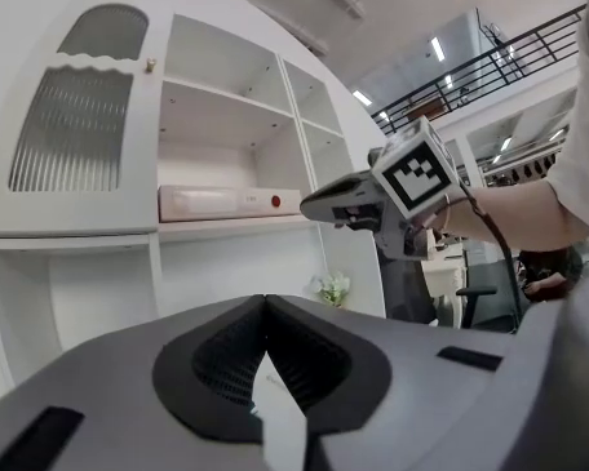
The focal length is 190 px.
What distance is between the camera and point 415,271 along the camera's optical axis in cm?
115.2

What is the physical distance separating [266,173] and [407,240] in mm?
489

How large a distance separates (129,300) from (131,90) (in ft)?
1.452

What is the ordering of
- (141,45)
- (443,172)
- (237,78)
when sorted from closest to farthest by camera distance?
(443,172) < (141,45) < (237,78)

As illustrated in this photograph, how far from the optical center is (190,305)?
464mm

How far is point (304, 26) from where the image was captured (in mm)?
2888

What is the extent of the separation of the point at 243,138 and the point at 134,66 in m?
0.372

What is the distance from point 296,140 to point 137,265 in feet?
1.739

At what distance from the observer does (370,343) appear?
6.9 centimetres

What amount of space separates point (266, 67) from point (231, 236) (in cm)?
61.6

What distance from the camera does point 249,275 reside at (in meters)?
0.599

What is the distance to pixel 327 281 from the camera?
2.478 feet

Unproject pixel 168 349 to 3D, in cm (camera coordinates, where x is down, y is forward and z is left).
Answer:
(4.3, 5.9, 4.4)

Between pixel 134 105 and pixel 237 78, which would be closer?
pixel 134 105

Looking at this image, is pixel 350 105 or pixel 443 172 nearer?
pixel 443 172

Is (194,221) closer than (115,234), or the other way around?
(115,234)

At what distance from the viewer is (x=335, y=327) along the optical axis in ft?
0.266

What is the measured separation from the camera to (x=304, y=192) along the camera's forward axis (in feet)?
1.691

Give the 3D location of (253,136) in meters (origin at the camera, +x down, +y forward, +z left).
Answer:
(-0.311, 0.548, 0.124)

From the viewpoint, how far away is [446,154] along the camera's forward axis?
164mm

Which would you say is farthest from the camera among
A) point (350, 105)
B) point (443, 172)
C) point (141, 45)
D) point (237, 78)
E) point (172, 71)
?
point (350, 105)

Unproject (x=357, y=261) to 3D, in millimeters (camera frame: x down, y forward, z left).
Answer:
(102, 751, -239)

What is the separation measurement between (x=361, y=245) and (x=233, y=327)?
0.706 metres
